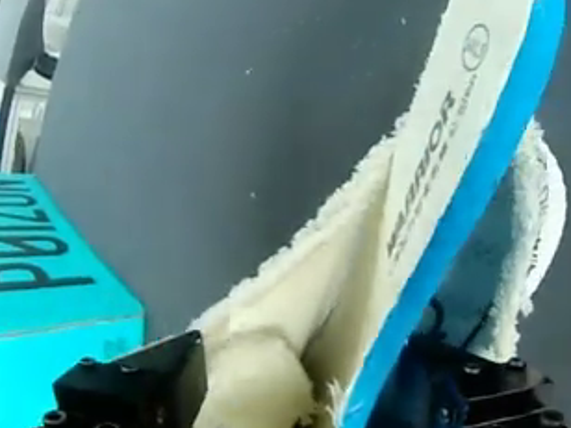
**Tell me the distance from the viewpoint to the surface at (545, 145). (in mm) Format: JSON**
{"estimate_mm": 135}

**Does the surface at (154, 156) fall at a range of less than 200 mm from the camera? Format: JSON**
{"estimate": false}

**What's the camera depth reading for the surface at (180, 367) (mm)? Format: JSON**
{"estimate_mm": 92}

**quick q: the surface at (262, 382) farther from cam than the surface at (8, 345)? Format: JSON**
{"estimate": false}

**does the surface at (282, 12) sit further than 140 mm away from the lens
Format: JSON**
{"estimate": true}

